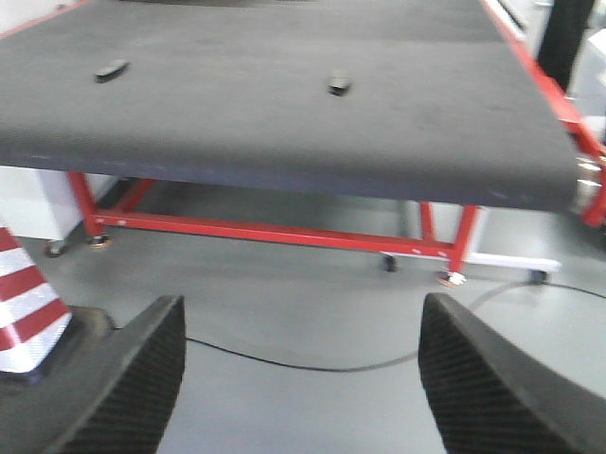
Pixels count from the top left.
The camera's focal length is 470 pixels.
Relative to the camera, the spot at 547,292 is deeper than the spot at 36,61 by 0.6 m.
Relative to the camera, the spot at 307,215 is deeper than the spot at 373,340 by 0.5 m.
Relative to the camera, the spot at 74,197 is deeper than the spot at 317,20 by 0.4 m.
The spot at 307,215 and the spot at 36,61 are 1.1 m apart.
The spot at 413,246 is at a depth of 1.6 m.
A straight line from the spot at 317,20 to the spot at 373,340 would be 0.9 m long.
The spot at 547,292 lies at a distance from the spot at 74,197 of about 1.7 m.
